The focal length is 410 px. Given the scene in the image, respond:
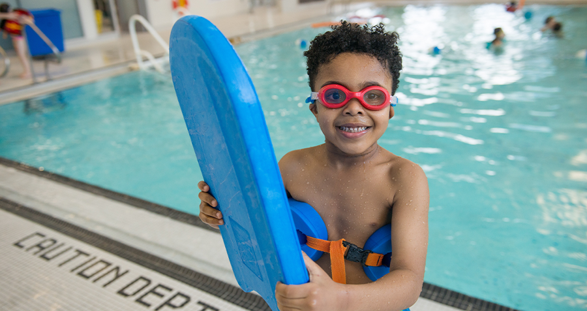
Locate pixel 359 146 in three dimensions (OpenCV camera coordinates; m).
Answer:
(0.18, -0.03, 1.10)

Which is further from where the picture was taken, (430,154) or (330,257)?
(430,154)

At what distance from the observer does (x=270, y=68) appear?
8.09m

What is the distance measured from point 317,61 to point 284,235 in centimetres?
55

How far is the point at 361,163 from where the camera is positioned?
48.4 inches

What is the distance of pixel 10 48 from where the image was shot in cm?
978

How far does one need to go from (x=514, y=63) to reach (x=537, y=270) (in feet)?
18.6

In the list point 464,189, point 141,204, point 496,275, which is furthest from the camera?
point 464,189

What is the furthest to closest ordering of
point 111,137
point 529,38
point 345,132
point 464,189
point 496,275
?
point 529,38 → point 111,137 → point 464,189 → point 496,275 → point 345,132

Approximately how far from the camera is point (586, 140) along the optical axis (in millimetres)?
4402

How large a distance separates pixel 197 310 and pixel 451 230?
220 centimetres

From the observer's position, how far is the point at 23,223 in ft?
9.70

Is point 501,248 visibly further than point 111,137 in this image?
No

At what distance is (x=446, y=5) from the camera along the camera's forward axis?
15.7 m

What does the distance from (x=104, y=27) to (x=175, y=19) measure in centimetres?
203

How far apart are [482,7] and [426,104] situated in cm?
1078

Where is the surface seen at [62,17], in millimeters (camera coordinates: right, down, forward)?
(-5790, -3464, 10281)

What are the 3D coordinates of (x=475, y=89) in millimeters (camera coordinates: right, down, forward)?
(2794, -1018, 6297)

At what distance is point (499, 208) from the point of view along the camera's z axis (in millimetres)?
3516

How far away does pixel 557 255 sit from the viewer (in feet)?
9.73

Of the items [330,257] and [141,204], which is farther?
[141,204]

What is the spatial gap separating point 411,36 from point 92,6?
8.39m

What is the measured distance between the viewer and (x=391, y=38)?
1126 millimetres
